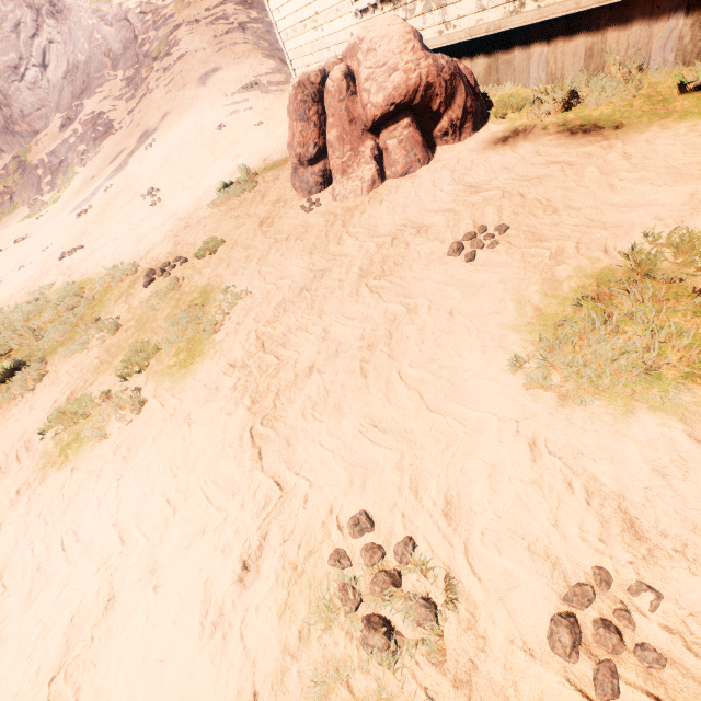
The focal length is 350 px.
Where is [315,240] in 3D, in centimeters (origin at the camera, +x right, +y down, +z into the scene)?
(-51, -161, 514)

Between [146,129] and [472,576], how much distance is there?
21226mm

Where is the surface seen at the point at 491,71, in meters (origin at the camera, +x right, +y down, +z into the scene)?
(2.57, -5.08, 6.39)

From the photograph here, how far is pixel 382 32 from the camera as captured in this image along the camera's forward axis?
5.31 metres

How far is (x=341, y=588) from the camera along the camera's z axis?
6.58ft

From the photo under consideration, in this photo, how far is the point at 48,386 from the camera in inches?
201

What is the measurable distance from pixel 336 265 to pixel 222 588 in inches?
137

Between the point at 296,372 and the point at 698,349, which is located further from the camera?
the point at 296,372

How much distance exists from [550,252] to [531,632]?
2915 mm

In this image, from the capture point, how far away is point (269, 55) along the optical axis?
16.4m

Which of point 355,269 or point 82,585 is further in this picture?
point 355,269

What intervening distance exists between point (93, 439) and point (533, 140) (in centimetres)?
664

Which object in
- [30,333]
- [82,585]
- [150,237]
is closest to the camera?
[82,585]

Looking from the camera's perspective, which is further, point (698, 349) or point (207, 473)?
point (207, 473)

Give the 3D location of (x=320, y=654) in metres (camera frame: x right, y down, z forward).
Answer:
(-0.16, 1.63, 1.88)

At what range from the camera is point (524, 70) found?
6000 mm

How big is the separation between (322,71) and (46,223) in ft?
50.8

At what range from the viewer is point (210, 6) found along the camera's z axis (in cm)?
1936

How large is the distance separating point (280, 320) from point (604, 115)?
493 cm

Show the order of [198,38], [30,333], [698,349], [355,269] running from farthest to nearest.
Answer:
[198,38]
[30,333]
[355,269]
[698,349]

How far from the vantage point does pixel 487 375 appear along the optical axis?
2641mm

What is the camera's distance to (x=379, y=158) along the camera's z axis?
18.6ft

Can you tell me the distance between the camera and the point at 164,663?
84.0 inches
